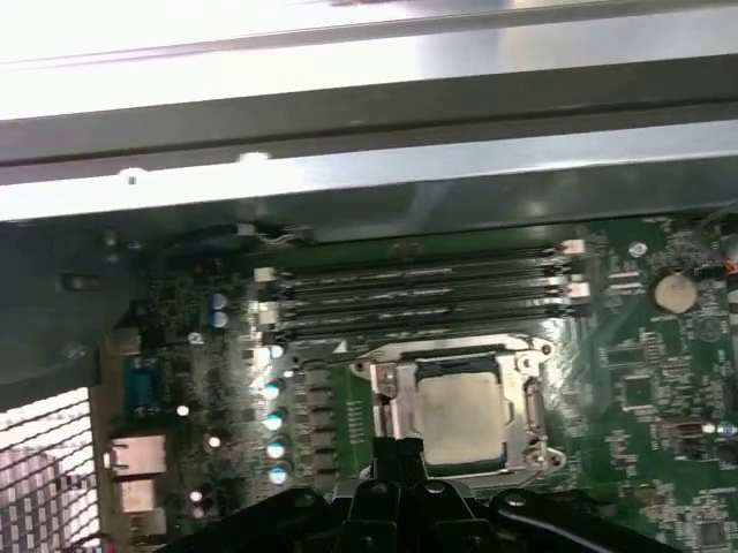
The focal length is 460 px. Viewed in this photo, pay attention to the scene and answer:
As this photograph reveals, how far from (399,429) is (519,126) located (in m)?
0.172

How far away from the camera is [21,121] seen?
0.085m

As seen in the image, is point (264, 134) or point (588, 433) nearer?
point (264, 134)

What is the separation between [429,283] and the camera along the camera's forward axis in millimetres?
230

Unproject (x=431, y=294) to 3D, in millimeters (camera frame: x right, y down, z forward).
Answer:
(33, 6, 230)

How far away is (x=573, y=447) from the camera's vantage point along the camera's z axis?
22.9cm

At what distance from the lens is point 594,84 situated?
0.273ft

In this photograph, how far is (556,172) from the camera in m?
0.088

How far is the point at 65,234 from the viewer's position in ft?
0.460

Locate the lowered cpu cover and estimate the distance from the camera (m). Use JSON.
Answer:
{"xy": [390, 407], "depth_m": 0.225}

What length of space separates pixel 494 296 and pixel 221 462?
0.160 meters

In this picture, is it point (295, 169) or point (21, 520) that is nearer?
point (295, 169)

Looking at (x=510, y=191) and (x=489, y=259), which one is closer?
(x=510, y=191)

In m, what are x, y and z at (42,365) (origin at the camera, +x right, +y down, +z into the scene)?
(-0.111, 0.029, 0.155)

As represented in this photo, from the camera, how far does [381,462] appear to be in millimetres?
134

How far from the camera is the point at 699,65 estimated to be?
0.273ft

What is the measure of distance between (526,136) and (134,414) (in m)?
0.216

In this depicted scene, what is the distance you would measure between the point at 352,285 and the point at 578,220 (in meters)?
0.119
